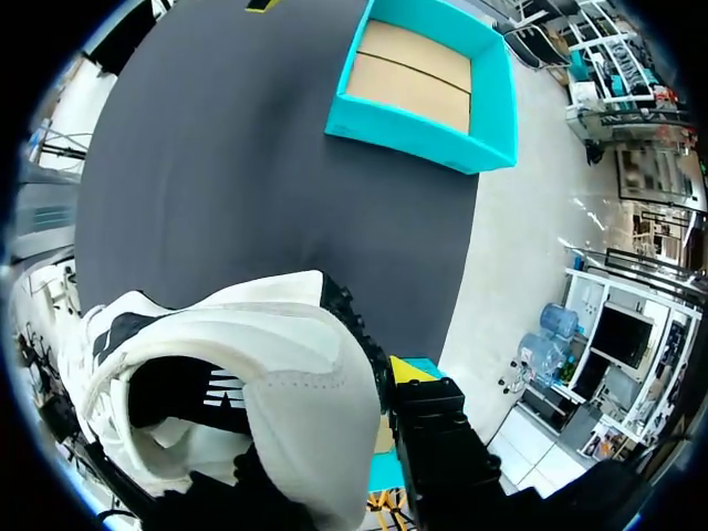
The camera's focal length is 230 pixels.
**Question:** I'd like the distance from the camera to the spot at <526, 314>. Answer in inches.
**Answer:** Looks like 67.9 inches.

**Question:** What's the depth of the spot at <453, 147> in this frame in inches?
**Answer:** Around 12.2 inches.

**Question:** The spot at <384, 106> is how far from the camera in inches?
**Answer:** Roughly 9.1 inches from the viewpoint.

**Question:** Quick one: depth of the spot at <462, 194> in inches?
**Answer:** The spot at <462, 194> sits about 17.2 inches away.

**Question:** Camera-to-spot at <243, 186> range in inches?
**Answer:** Looks like 12.8 inches.

**Question:** Distance of the spot at <462, 194> relative to the spot at <243, 186> in inches?
**Answer:** Looks like 16.4 inches.

